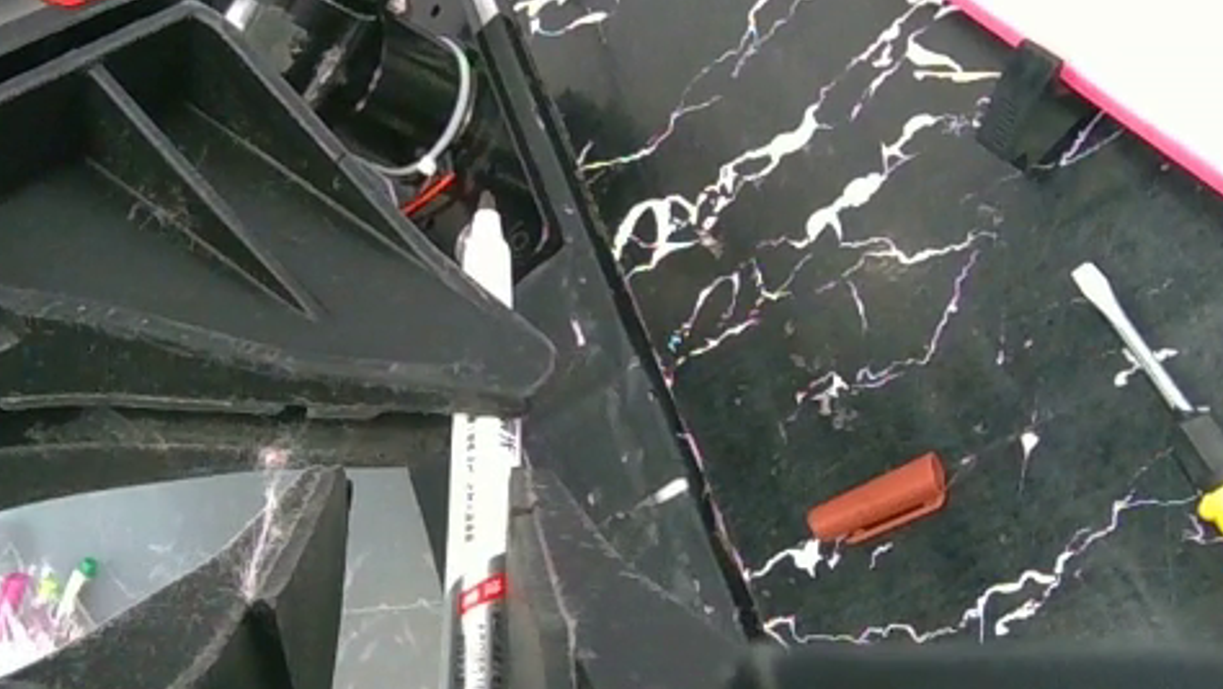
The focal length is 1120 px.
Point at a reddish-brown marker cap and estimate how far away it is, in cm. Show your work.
Location: (906, 494)
Edges: (813, 536), (942, 477)
Size in the image = sqrt((942 - 813)**2 + (536 - 477)**2) = 142 px
Real size ~ 4.2 cm
Distance from the camera = focal length * real size / size in the image = 1120 * 4.2 / 142 = 33.1 cm
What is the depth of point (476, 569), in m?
0.14
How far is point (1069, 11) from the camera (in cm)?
31.4
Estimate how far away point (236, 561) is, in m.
0.11
